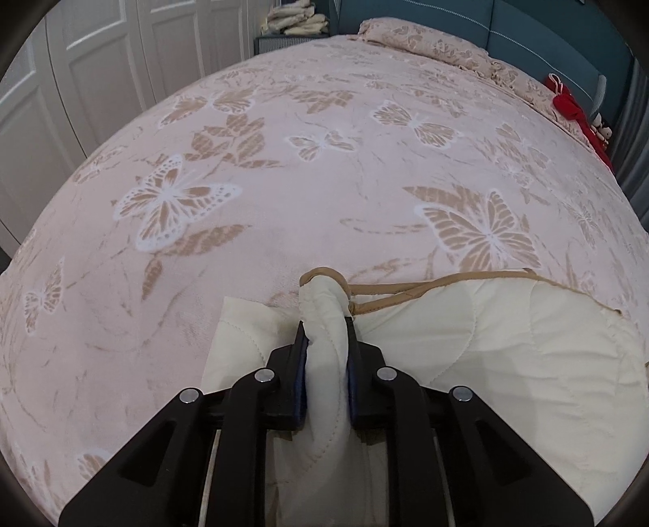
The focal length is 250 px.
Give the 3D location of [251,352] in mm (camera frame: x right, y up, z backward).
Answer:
(-37, -45, -117)

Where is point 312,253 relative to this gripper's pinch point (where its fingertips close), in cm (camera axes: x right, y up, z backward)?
(-0.7, 4.1, -2.4)

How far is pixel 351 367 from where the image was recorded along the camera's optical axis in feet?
0.272

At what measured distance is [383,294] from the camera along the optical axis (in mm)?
142

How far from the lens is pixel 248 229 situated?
0.160 meters

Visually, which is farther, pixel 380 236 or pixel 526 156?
pixel 526 156

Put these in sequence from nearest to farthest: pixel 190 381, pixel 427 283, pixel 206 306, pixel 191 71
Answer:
pixel 190 381 < pixel 206 306 < pixel 427 283 < pixel 191 71

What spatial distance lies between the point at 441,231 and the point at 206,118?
0.292m

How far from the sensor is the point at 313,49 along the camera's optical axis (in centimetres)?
56.7

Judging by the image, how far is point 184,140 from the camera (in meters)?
0.219

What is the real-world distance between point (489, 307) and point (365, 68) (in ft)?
1.864

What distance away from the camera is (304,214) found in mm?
172

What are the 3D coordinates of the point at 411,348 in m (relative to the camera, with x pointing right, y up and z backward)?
(0.046, -0.045, -0.123)

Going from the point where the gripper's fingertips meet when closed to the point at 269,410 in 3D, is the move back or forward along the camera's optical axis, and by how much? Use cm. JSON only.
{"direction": "back", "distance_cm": 6.7}

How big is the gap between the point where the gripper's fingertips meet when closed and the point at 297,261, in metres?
0.044

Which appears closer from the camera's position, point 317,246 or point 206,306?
point 206,306

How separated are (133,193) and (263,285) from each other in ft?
0.535

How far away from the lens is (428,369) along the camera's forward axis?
117mm

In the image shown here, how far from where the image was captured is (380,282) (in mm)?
148

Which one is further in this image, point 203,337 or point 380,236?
point 380,236

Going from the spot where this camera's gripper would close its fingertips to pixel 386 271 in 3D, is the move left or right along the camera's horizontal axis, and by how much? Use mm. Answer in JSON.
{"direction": "right", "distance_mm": 39}

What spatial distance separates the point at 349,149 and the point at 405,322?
0.170m

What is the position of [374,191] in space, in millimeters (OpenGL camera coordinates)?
(40, 57, -192)

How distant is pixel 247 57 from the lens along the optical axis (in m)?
1.124

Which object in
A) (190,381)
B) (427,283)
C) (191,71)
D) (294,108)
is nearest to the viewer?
(190,381)

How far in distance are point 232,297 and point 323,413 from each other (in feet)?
0.272

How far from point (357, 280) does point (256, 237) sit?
2.75 inches
